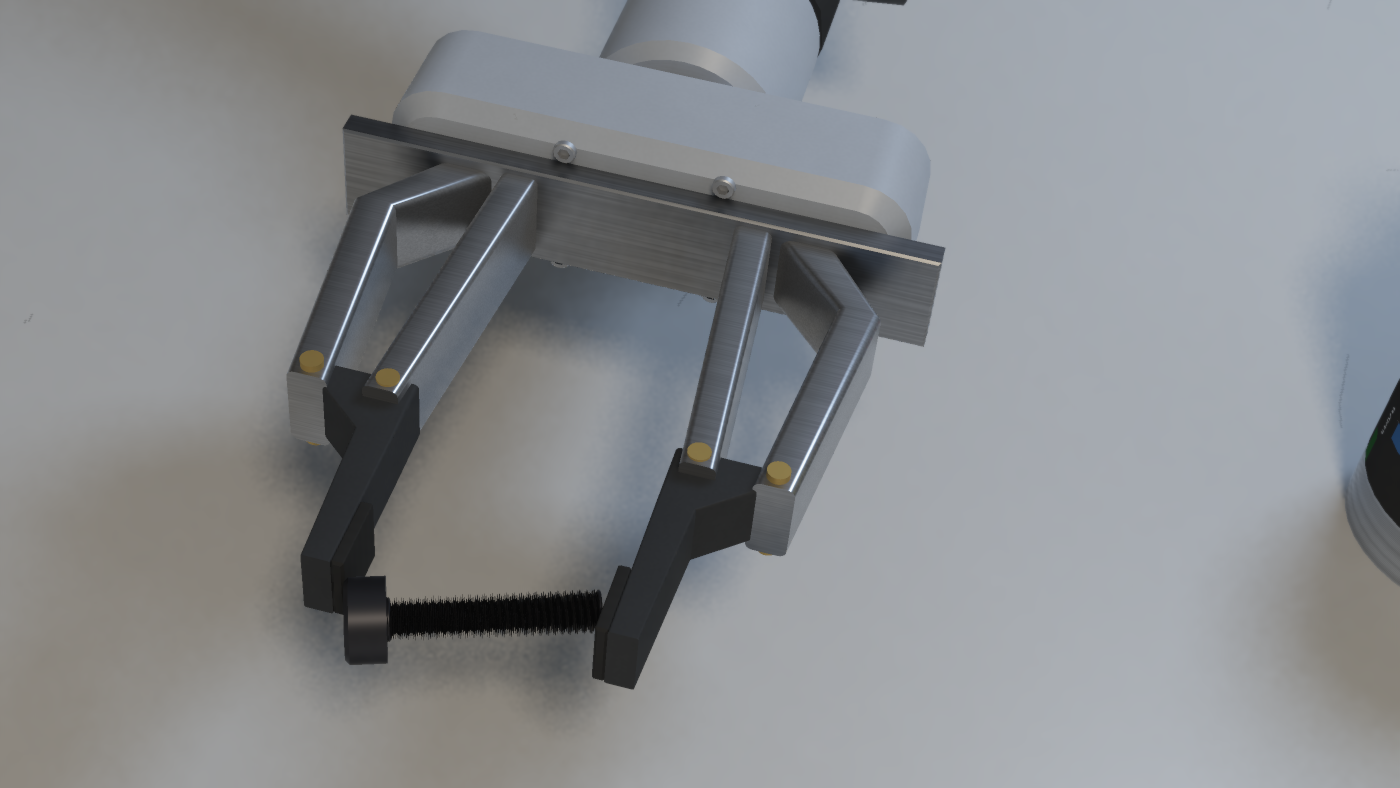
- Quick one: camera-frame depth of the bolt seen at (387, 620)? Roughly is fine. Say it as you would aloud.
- Thirty-seven centimetres.
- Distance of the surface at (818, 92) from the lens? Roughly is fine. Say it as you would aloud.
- Sixty-five centimetres.
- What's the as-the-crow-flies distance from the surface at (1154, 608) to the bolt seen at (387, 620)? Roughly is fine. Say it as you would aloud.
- Twenty-two centimetres.
